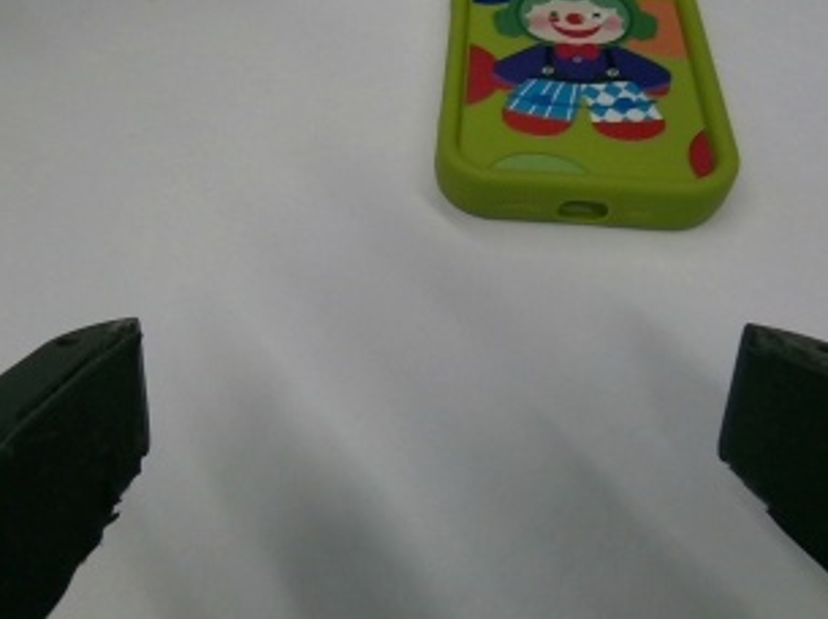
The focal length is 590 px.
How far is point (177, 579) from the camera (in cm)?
11.5
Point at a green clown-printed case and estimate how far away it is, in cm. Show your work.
Location: (587, 139)
Endpoints: (443, 97), (720, 97)
Span in pixels = 720 − 443 = 277 px
Real span ≈ 7.4 cm
Distance = focal length × real span / span in pixels = 590 × 7.4 / 277 = 15.8 cm
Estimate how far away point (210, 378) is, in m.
0.138
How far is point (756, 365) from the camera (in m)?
0.080
